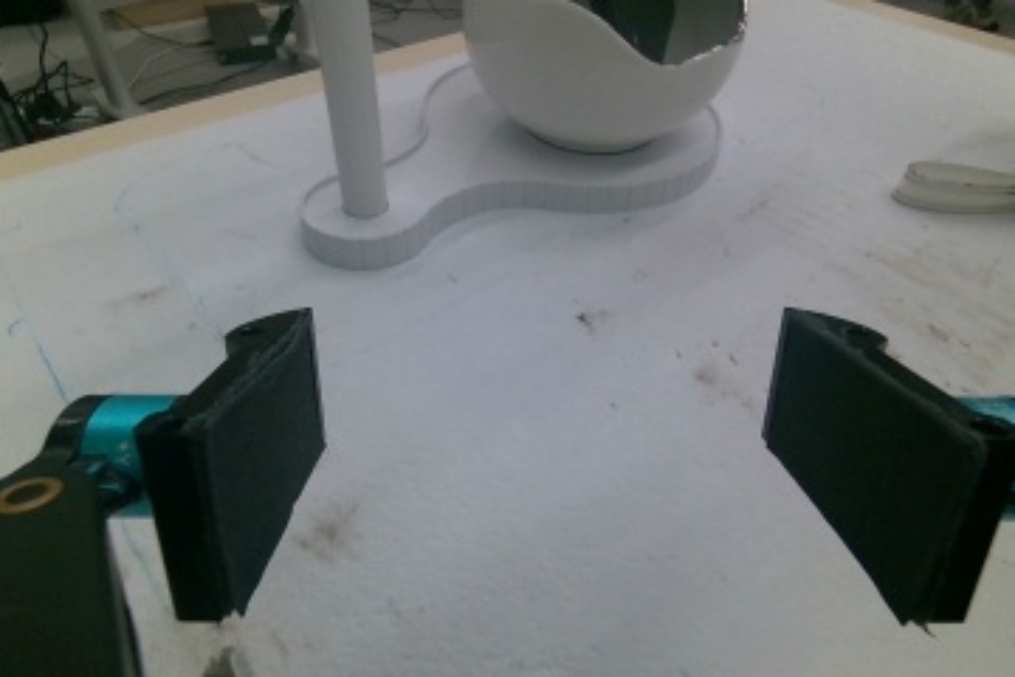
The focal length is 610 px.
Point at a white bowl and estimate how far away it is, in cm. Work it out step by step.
Pixel: (570, 80)
Edges: (477, 76), (728, 76)
Size in the image = 728 − 477 = 251 px
Physical size ≈ 11.5 cm
Depth = focal length × physical size ÷ size in the image = 610 × 11.5 ÷ 251 = 27.9 cm
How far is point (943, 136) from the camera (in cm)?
37.6
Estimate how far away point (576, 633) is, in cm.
15.9
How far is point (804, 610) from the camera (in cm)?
16.5
